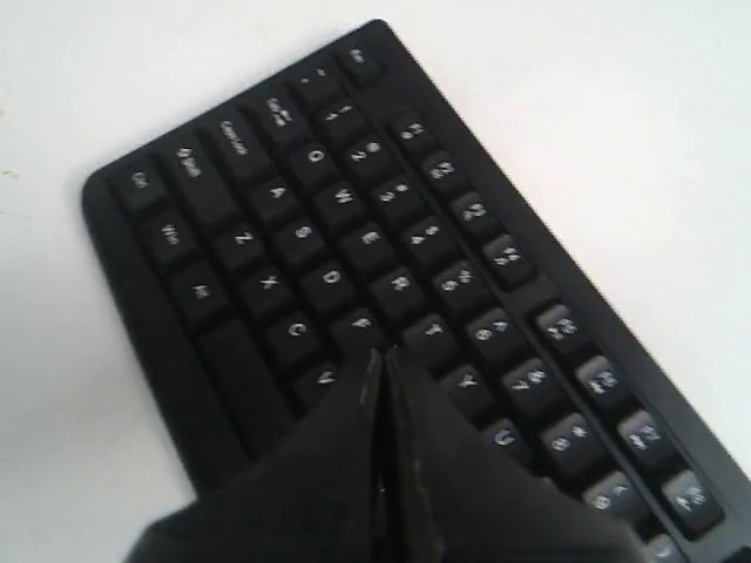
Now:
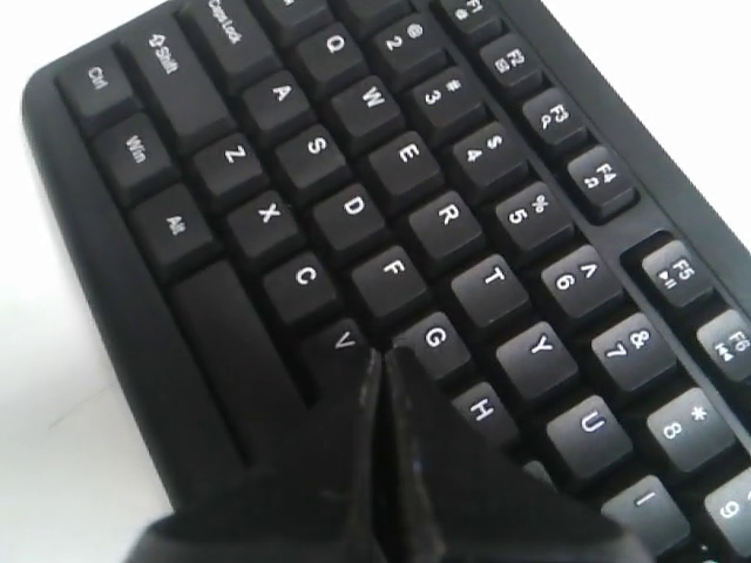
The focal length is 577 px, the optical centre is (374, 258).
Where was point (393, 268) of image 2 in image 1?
[361, 323]
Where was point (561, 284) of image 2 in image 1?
[479, 336]
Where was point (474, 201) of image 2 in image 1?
[418, 273]
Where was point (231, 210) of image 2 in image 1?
[242, 280]
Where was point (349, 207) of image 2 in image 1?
[327, 278]
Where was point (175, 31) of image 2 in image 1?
[196, 145]
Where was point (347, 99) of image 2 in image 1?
[325, 197]
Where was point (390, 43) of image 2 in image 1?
[355, 156]
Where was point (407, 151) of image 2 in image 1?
[369, 237]
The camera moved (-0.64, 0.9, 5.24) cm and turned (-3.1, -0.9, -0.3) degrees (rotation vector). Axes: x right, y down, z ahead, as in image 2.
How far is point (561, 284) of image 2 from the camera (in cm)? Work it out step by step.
Match in image 1: (479, 336)
Lens distortion: small
Corrected for the turn = (479, 336) rotated by (3.1, 0.9, 0.3) degrees = (487, 305)
Shift in x = 487 - 561 = -74 px
Pixels from centre = 487 - 374 = 113 px
Depth = (focal length · move right - pixels from centre · move ahead) / shift = (577 · (-0.64) - 113 · 5.24) / (-74) = (-369.28 - 592.12) / (-74) = -961.4 / (-74) = 13.0 cm
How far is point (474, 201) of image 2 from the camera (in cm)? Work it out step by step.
Match in image 1: (418, 273)
Lens distortion: small
Corrected for the turn = (418, 273) rotated by (3.1, 0.9, 0.3) degrees = (427, 242)
Shift in x = 427 - 474 = -47 px
Pixels from centre = 427 - 374 = 53 px
Depth = (focal length · move right - pixels from centre · move ahead) / shift = (577 · (-0.64) - 53 · 5.24) / (-47) = (-369.28 - 277.72) / (-47) = -647 / (-47) = 13.8 cm
